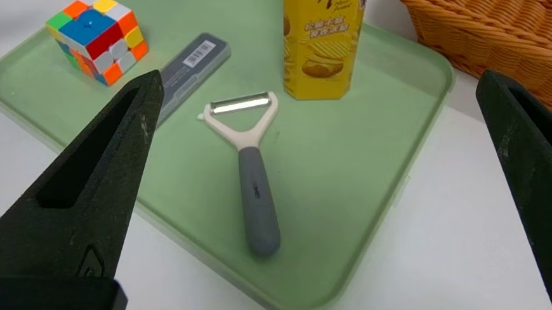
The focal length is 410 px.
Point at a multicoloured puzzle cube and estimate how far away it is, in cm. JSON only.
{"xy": [94, 30], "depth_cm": 35.4}
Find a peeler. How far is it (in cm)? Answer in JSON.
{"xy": [261, 224], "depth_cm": 28.4}
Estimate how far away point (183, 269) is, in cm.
29.1
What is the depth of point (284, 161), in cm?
33.7
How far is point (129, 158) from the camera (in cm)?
9.4
